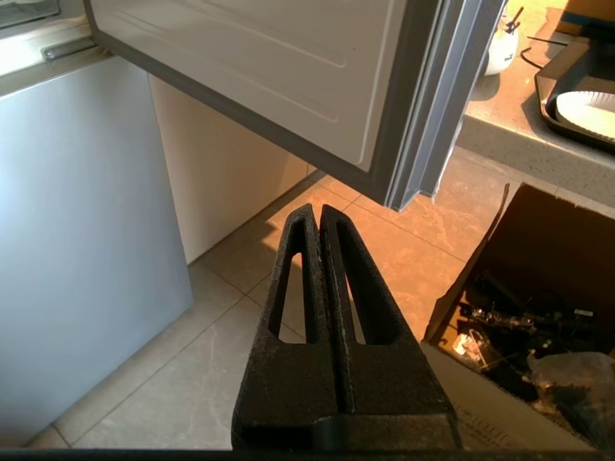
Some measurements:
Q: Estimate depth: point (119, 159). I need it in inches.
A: Around 29.3 inches.
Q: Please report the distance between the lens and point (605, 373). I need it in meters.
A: Around 0.674 meters.
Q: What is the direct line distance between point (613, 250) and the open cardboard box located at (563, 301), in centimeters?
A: Around 17.6 centimeters.
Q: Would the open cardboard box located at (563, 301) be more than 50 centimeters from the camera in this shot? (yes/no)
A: Yes.
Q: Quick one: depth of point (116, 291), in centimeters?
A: Around 89.0 centimeters.
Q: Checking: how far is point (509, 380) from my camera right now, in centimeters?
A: Around 95.4 centimeters.
